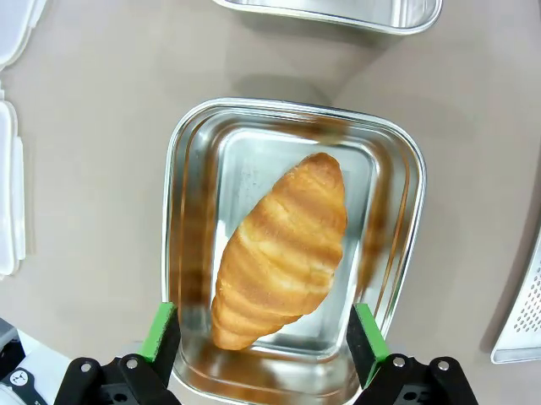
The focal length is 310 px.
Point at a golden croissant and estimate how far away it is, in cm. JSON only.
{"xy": [280, 252], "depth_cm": 16.4}
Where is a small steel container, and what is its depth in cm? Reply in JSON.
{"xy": [190, 152], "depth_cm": 15.9}
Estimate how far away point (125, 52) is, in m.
0.186
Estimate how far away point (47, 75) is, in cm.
19.7
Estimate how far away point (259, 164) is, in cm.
18.9
